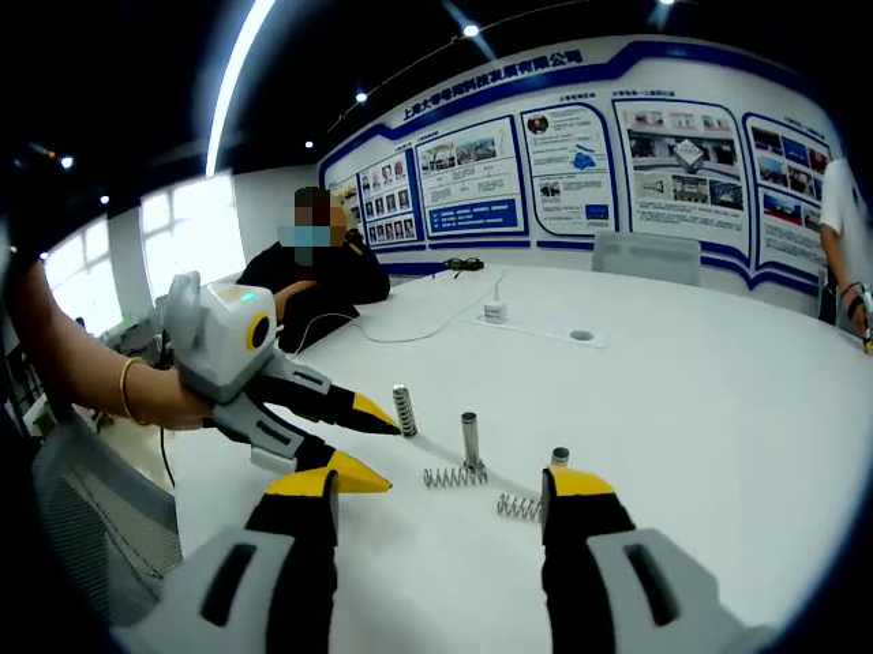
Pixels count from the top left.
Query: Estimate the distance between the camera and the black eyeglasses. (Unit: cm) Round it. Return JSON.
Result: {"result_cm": 113}
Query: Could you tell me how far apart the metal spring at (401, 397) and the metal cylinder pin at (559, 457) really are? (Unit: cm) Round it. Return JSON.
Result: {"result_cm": 15}
